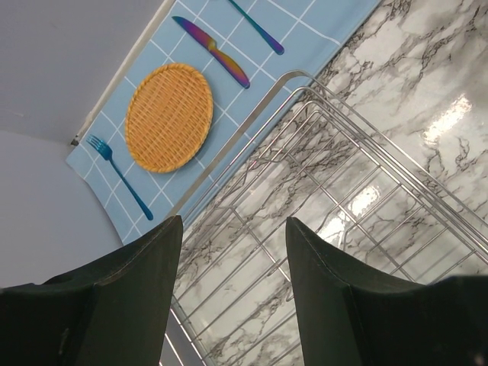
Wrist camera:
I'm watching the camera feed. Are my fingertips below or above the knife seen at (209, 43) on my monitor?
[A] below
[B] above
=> A
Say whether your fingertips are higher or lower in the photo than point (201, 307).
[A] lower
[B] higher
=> B
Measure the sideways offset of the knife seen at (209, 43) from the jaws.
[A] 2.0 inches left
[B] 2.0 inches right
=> A
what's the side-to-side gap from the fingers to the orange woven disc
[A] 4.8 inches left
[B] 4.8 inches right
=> A
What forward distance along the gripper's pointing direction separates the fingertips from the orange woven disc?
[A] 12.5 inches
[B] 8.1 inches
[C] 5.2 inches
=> A
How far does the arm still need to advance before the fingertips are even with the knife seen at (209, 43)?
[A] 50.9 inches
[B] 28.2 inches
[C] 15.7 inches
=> C
